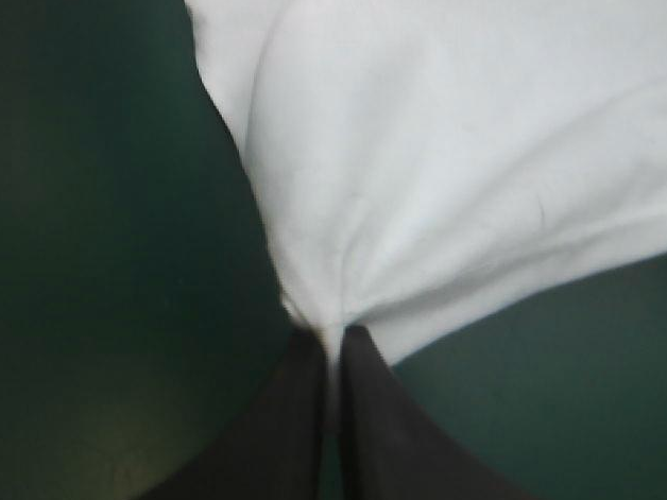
> The point at (300, 394) nearer to the lens than the point at (250, 473)? Return a boolean.
false
> What depth would a depth sensor at the camera report for the point at (274, 390)? Reply in plain English.
The camera's distance to the point at (274, 390) comes out to 9.0cm.
> What distance is the point at (448, 467) from the camera at? Reply in plain English.
The camera sees the point at (448, 467) at a depth of 6.8cm.
> Based on this photo, what's the distance between the point at (300, 394) and the point at (274, 390)? Reply in plain English.
Between the point at (300, 394) and the point at (274, 390), the distance is 0.5cm.
> Tell me how far into the scene the point at (352, 376) sits, measured from the camera. Reply in plain English.
The camera is separated from the point at (352, 376) by 9.4cm.
> From where this photo was taken, how far away is the point at (297, 380)? Reply in plain English.
The image puts the point at (297, 380) at a depth of 9.2cm.
> Can you tell if the point at (301, 393) is more than 20cm away from the camera? Return a boolean.
false
